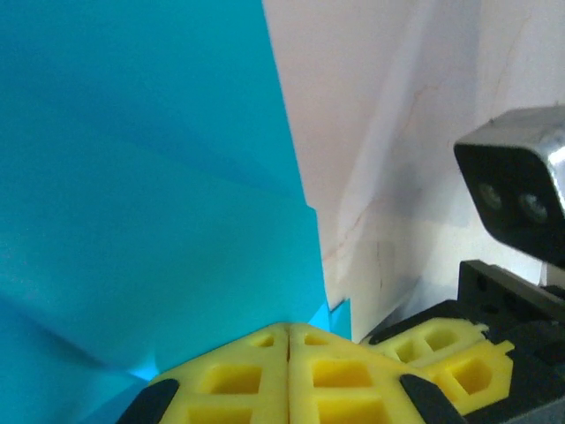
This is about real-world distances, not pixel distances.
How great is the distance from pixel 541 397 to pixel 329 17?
0.11 m

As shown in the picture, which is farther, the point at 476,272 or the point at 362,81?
the point at 476,272

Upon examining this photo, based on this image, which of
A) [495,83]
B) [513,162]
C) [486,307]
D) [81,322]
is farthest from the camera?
[495,83]

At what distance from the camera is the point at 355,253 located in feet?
0.39

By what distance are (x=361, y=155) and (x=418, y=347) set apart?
68mm

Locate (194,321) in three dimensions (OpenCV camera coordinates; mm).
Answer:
(-18, 23, 71)

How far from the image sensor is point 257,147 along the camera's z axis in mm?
80

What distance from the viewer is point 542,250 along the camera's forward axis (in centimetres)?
10.8

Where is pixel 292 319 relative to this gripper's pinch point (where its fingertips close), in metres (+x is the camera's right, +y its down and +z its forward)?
(0.001, -0.006, 0.000)

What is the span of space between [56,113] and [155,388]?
0.05 metres

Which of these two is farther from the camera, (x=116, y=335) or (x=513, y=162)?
(x=513, y=162)

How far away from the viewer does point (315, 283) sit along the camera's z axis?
0.10m

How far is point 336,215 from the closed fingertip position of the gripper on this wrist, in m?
0.04

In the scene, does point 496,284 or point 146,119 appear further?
point 496,284

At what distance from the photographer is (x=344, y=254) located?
11.5 centimetres

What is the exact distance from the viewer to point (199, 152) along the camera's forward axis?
6.9cm

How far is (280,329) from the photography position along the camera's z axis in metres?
0.09

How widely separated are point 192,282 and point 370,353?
0.04 m

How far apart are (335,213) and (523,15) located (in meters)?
0.24

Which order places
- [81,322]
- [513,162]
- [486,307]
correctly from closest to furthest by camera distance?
[81,322] < [513,162] < [486,307]

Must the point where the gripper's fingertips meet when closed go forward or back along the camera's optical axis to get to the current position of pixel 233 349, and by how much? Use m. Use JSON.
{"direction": "back", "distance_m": 0.018}

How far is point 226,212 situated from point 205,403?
0.04m

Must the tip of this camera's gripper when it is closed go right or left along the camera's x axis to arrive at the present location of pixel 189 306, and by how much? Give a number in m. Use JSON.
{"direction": "left", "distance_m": 0.021}

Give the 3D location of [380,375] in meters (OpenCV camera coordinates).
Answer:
(0.018, 0.030, 0.064)

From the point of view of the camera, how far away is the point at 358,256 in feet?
0.40

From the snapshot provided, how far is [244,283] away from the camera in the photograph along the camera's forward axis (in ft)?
0.26

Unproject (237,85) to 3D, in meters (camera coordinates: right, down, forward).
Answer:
(-0.010, -0.027, 0.073)
